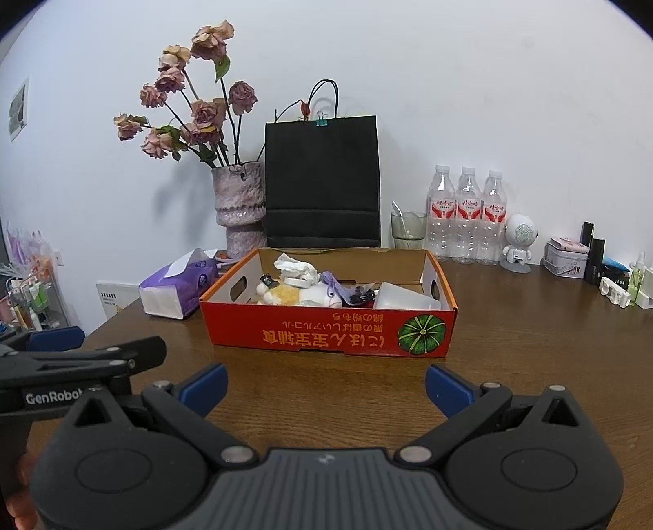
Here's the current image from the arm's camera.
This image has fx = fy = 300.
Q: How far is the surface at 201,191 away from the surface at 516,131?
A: 34 inches
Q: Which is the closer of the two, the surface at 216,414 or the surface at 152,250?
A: the surface at 216,414
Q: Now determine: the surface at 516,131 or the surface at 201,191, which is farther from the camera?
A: the surface at 201,191
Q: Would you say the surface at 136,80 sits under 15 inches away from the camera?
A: no
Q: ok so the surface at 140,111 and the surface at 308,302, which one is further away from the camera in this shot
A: the surface at 140,111
